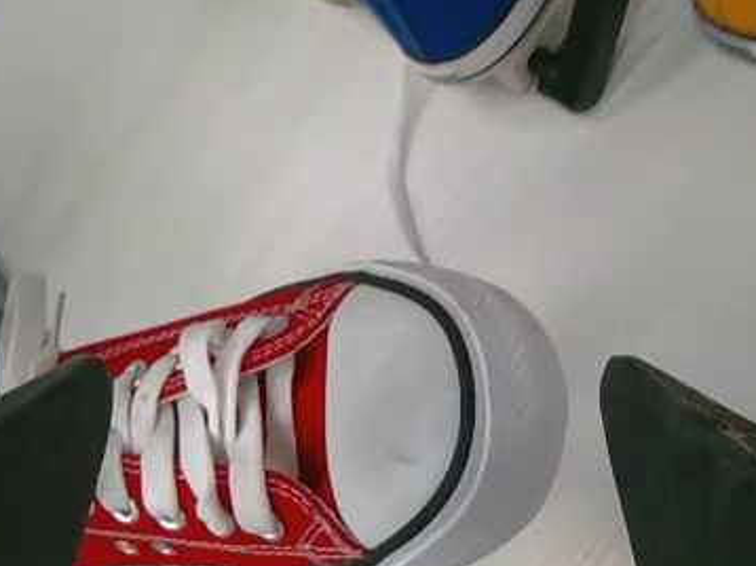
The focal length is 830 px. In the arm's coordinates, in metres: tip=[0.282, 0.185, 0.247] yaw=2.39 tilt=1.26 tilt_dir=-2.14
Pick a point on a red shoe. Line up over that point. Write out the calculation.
Red shoe: pixel (355, 429)
Where the gripper would land: (457, 407)
Gap right in the image ≈ -0.028 m
Gap up in the image ≈ -0.003 m
Image right, in the arm's axes = (cos(yaw), sin(yaw)) = (cos(2.39), sin(2.39)) = (-0.731, 0.683)
Image up, in the arm's axes = (-sin(yaw), cos(yaw)) = (-0.683, -0.731)
Move = gap right × image right + gap up × image up = -0.028 × (-0.731, 0.683) + (-0.003) × (-0.683, -0.731) = (0.023, -0.017) m
Goal = tip + move = (0.282, 0.185) + (0.023, -0.017) = (0.305, 0.168) m
Length of the move = √(0.023² + (-0.017)²) = 0.029 m
Lined up before the move (within 0.02 m)? 0.029 ≥ 0.02, so no
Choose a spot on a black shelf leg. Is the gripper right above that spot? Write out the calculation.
Black shelf leg: pixel (571, 72)
Where the gripper would land: (457, 407)
Gap right in the image ≈ -0.003 m
Gap up in the image ≈ 0.173 m
Image right, in the arm's axes = (cos(yaw), sin(yaw)) = (cos(2.39), sin(2.39)) = (-0.731, 0.683)
Image up, in the arm's axes = (-sin(yaw), cos(yaw)) = (-0.683, -0.731)
Move = gap right × image right + gap up × image up = -0.003 × (-0.731, 0.683) + 0.173 × (-0.683, -0.731) = (-0.116, -0.129) m
Goal = tip + move = (0.282, 0.185) + (-0.116, -0.129) = (0.166, 0.056) m
Length of the move = √((-0.116)² + (-0.129)²) = 0.173 m
Lined up (within 0.02 m)? 0.173 ≥ 0.02, so no
